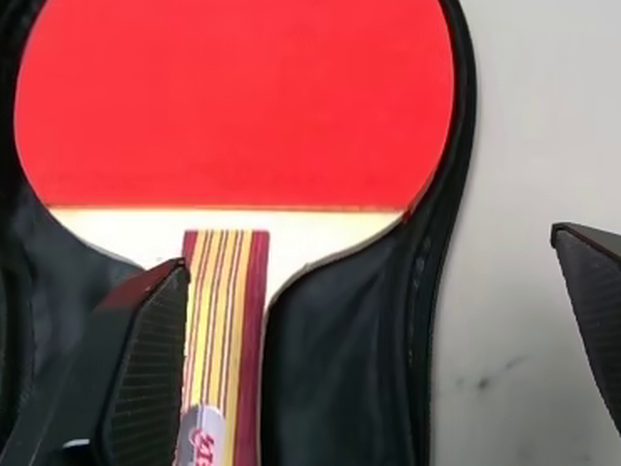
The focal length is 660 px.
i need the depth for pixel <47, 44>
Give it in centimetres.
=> I'd say 22.9 cm.
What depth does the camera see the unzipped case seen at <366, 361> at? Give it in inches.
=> The depth is 8.1 in.
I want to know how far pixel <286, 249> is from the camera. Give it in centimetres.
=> The depth is 20.3 cm.
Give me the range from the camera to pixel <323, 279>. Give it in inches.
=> 8.3 in from the camera.
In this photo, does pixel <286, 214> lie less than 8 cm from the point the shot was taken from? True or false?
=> false
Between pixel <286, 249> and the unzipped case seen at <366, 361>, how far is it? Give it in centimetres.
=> The distance is about 4.3 cm.
